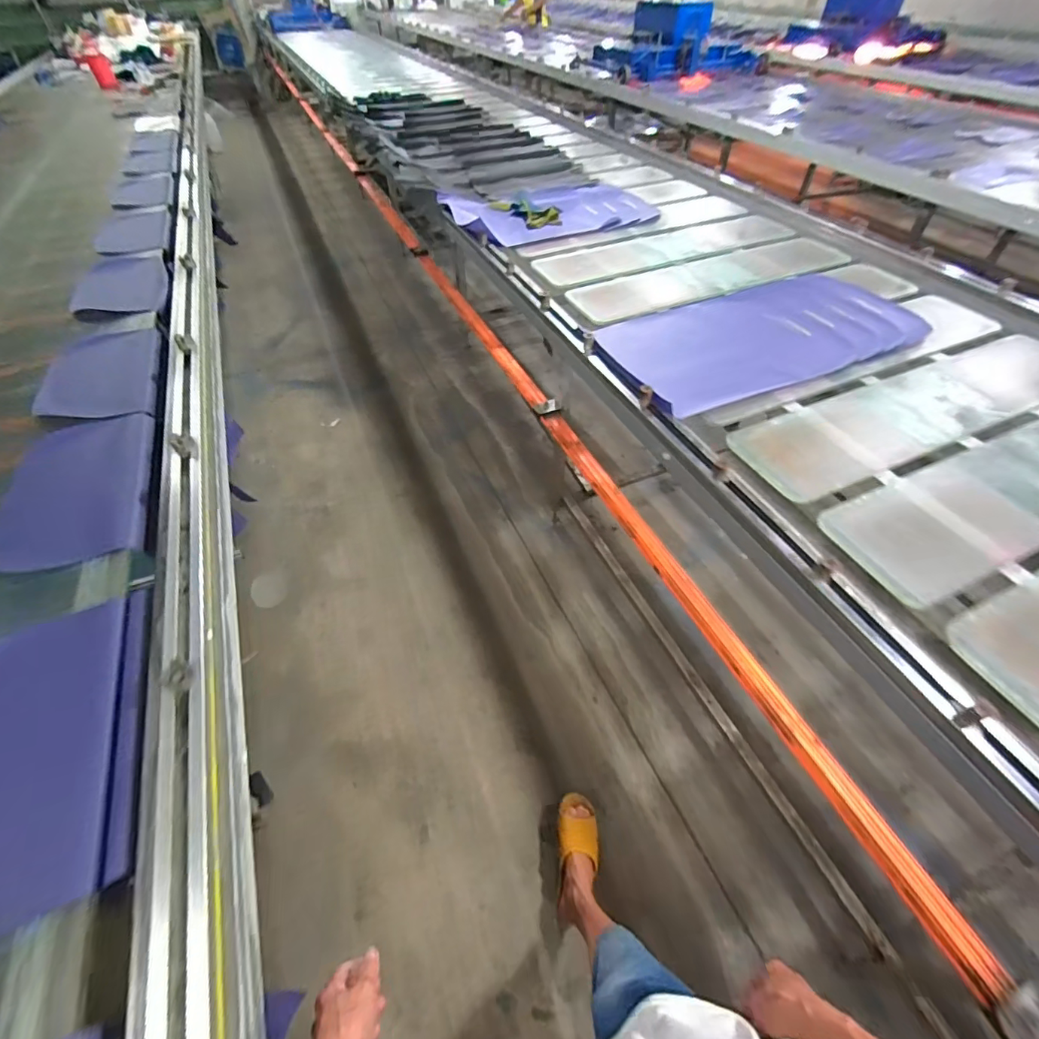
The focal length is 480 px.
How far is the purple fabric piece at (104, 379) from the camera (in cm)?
107.1
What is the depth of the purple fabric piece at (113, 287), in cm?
132.5
